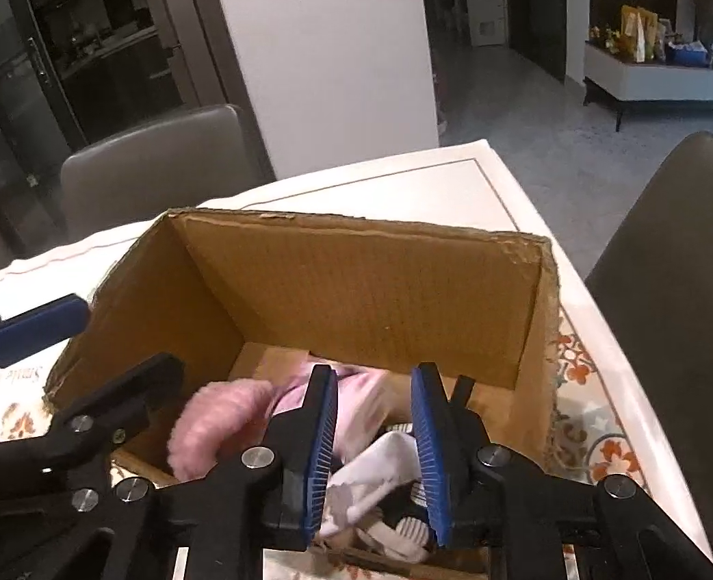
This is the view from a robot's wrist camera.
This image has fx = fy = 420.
Input: The white cloth at 376,478 and the fluffy pink cloth at 211,424: which is further from the camera?
a) the white cloth b) the fluffy pink cloth
Output: b) the fluffy pink cloth
Input: Guess how far pixel 563,61 is from the lens.
a) 3.115 metres b) 2.092 metres
Output: b) 2.092 metres
Input: Depth-wise, pixel 237,93 or pixel 57,437: which comes first?
a) pixel 237,93 b) pixel 57,437
Output: b) pixel 57,437
Input: Which one is less deep in the scene, pixel 439,430 or pixel 503,415?
a) pixel 439,430 b) pixel 503,415
Output: a) pixel 439,430
Input: What's the range from the camera to pixel 616,361?
a) 0.161 metres b) 0.273 metres c) 0.056 metres d) 0.095 metres
Output: b) 0.273 metres
Input: What's the z-distance of pixel 527,72 from the camera?
a) 3.552 metres b) 2.395 metres
Output: b) 2.395 metres
